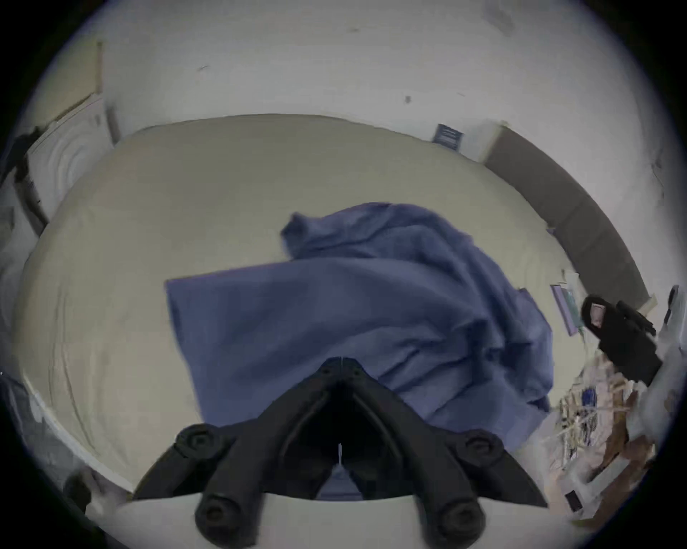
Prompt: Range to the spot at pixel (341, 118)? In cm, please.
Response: 68.6cm.

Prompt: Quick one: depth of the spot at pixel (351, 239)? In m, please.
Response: 0.253m.

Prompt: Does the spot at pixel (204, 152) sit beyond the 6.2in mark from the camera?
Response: Yes.

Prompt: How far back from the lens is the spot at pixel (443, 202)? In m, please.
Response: 0.413m.

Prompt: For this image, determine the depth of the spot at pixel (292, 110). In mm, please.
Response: 707mm.

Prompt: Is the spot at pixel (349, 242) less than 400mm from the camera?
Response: Yes.

